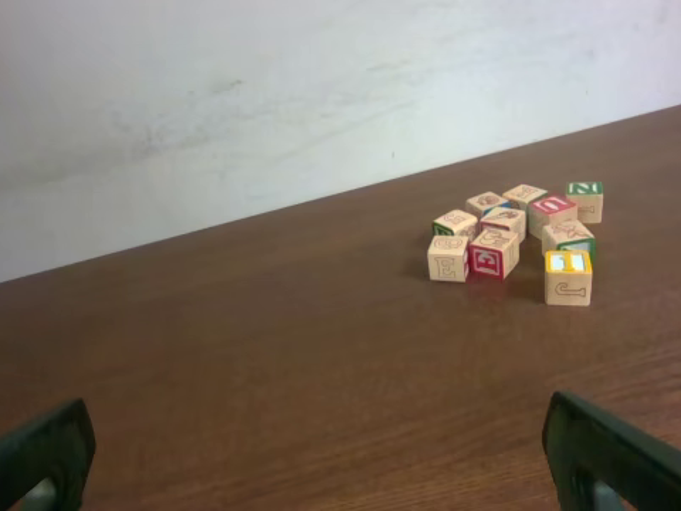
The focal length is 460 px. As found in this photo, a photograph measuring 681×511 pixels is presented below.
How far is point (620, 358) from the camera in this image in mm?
303

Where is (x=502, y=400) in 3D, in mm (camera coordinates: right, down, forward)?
(102, 92, 293)

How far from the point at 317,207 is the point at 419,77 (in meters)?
0.205

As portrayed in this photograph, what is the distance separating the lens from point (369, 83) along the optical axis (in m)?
0.564

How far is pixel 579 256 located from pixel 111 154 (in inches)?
20.56

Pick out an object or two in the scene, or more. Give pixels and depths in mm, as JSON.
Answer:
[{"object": "white wall", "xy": [151, 98], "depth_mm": 534}, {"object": "red-n block", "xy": [554, 210], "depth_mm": 416}, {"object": "yellow-faced block", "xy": [568, 277], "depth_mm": 343}, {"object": "green-N block", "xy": [586, 199], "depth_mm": 431}]

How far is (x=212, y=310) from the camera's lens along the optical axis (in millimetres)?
448

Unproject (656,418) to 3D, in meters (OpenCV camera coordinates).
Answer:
(0.177, 0.091, 0.263)

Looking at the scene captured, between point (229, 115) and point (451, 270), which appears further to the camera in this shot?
point (229, 115)

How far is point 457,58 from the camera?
0.566 m

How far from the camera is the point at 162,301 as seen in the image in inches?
18.93

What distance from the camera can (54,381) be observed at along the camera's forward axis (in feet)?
1.314

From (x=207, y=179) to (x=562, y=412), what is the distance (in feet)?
1.838

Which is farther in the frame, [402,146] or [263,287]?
[402,146]

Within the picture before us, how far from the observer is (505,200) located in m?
0.452

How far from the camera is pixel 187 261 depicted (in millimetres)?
546

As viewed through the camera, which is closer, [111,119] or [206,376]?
[206,376]

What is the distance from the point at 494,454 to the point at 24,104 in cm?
59.6
